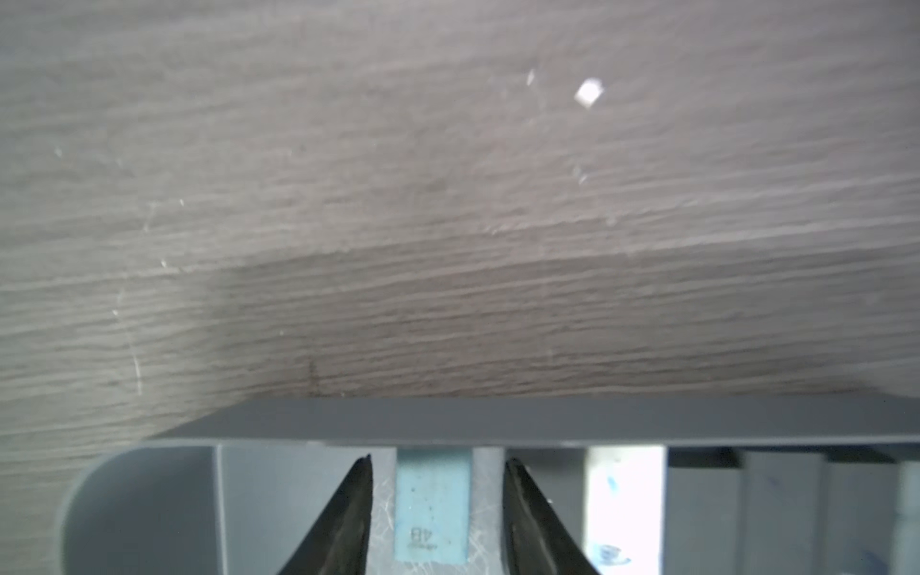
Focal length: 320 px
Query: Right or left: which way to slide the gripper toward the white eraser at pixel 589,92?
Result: right
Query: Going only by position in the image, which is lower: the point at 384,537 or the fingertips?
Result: the point at 384,537
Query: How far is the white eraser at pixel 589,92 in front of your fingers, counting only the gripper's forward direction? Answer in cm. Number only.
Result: 5.9
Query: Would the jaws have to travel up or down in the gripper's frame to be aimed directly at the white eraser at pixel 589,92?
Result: up
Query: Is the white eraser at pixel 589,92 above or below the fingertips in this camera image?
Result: above
